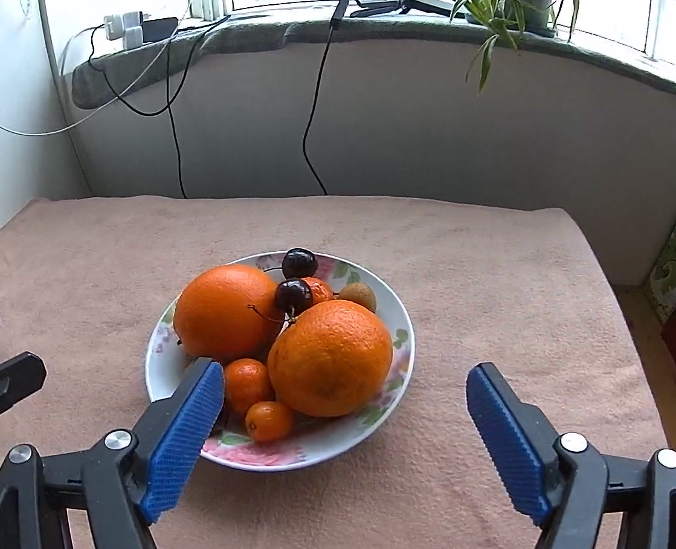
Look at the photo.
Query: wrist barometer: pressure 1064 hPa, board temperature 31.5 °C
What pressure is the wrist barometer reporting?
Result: 1064 hPa
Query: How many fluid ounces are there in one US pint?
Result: 16 fluid ounces
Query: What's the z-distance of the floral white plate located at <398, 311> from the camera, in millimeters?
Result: 251 millimetres
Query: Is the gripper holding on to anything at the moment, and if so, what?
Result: No, it isn't holding anything.
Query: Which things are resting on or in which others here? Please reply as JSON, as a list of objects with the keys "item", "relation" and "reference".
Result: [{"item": "fruit", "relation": "on", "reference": "plate"}, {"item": "plate", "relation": "on", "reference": "pink cloth"}]
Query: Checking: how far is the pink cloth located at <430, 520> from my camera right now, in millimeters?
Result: 169 millimetres
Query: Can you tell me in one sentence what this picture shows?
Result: A robot's blue-padded gripper fingers reach toward a floral plate of oranges, smaller orange fruits and dark cherries on a pinkish cloth, with a windowsill and hanging cables behind.
